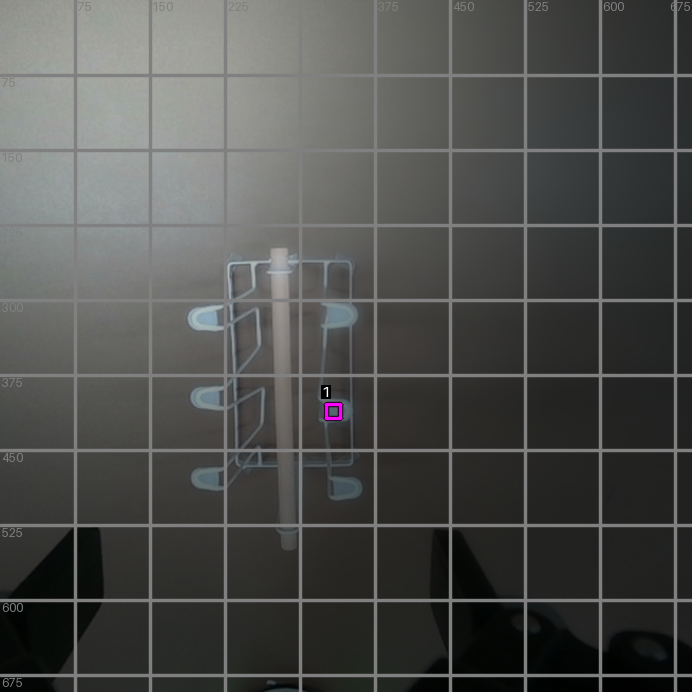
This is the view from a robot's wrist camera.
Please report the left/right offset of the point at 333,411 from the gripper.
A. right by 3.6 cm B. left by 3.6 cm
A
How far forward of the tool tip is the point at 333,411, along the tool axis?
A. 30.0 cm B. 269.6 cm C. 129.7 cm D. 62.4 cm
A
